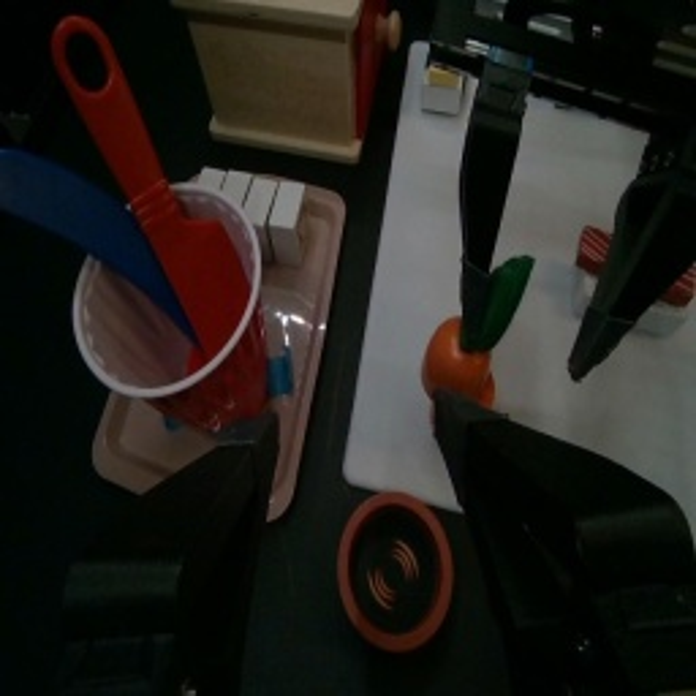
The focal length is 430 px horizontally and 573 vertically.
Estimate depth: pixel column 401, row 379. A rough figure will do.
about 32 cm

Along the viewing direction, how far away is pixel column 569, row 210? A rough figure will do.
about 36 cm

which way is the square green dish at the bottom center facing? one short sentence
The dish at the bottom center is round with a reddish-brown rim, not square and green, and its open side faces up toward the camera.

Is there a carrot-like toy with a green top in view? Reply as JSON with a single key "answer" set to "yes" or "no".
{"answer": "yes"}

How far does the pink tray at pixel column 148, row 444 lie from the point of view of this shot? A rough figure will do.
about 31 cm

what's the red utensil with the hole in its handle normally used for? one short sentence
It looks like a spatula, normally used for scraping, spreading or turning food.

